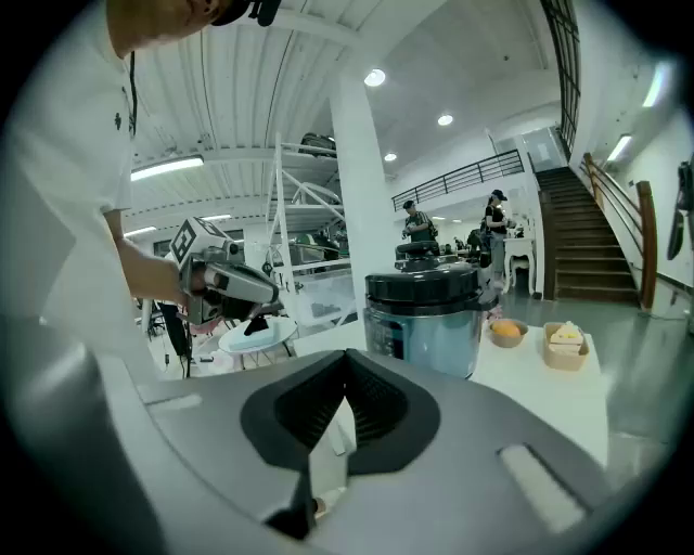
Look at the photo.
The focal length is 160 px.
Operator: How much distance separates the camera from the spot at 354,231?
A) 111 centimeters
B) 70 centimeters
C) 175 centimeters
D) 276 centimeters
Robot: A)
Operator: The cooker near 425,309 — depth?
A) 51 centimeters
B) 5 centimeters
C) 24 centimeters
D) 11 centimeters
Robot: C)
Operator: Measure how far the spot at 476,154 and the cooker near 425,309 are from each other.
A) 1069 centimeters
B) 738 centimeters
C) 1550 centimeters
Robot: B)
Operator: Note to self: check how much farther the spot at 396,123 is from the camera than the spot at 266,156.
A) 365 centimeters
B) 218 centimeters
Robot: B)
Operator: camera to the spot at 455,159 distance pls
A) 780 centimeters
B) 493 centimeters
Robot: B)
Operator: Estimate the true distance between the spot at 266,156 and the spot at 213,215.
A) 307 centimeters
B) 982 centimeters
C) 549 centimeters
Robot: A)
